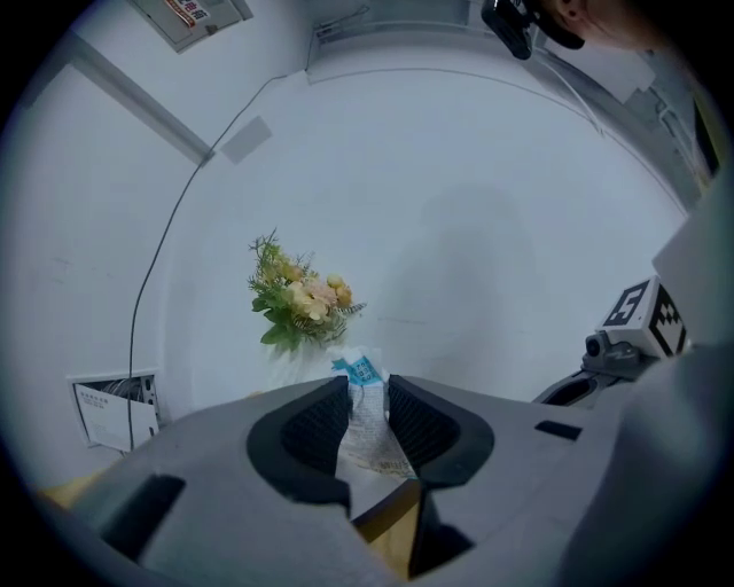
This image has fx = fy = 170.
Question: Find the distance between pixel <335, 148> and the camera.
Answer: Around 41.8cm.

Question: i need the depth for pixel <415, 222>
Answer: I'd estimate 34.6cm.

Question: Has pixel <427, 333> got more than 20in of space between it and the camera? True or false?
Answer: False

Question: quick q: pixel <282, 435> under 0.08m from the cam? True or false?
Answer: True

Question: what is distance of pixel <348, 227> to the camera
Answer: Depth: 37.0cm.

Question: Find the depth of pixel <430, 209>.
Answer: Maybe 34.5cm.

